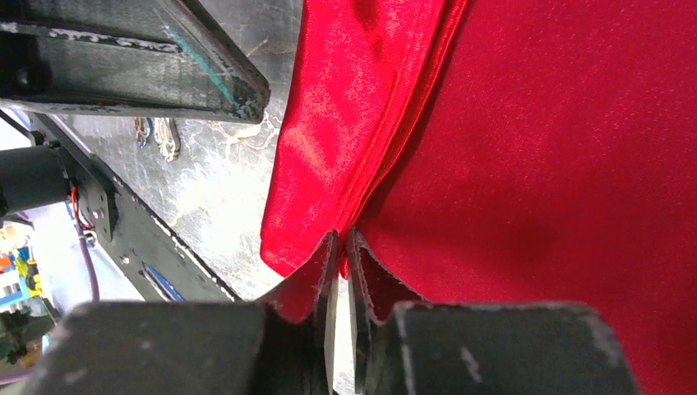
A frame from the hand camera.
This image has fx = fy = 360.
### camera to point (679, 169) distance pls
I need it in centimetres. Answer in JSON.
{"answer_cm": 9.2}

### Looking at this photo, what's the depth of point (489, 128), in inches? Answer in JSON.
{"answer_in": 4.6}

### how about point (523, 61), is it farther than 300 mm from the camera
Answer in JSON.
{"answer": false}

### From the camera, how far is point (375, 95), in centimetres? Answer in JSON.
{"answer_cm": 13.7}

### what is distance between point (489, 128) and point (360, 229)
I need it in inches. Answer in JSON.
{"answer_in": 2.7}

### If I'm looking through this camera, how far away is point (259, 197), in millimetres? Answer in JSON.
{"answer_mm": 204}

